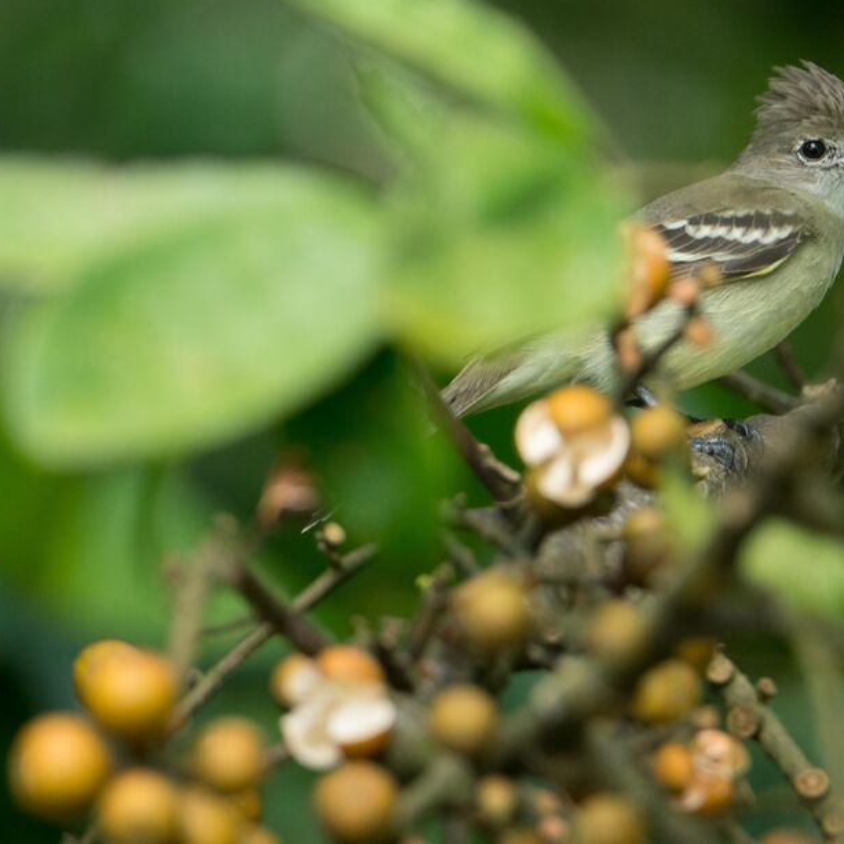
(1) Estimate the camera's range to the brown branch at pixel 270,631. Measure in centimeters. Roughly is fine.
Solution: 67 centimeters from the camera.
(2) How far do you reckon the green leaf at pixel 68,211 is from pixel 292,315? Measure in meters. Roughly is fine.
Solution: That's roughly 0.05 meters.
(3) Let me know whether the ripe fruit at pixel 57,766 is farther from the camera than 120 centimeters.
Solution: No
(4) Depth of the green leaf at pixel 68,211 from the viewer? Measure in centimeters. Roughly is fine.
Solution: It's 57 centimeters away.
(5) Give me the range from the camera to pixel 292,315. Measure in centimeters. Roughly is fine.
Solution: 56 centimeters, roughly.
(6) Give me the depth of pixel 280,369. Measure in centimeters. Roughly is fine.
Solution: Pixel 280,369 sits about 56 centimeters away.
